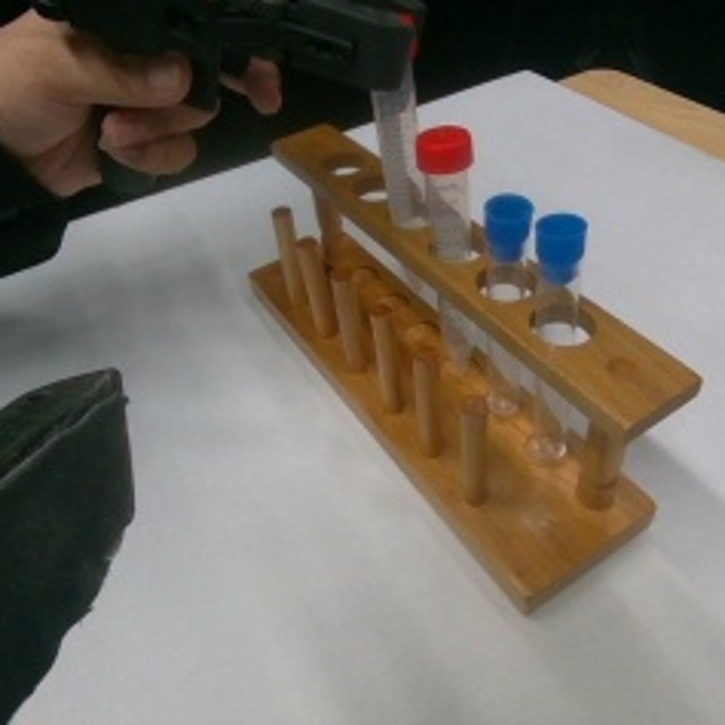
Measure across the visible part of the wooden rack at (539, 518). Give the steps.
Actual size ≈ 25.0 cm
Opposite edges: (302, 132), (641, 530)
Apparent size = √((641 - 302)² + (530 - 132)²) = 523 px
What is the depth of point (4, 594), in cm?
6.3
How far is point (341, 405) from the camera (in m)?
0.328
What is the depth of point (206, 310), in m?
0.389
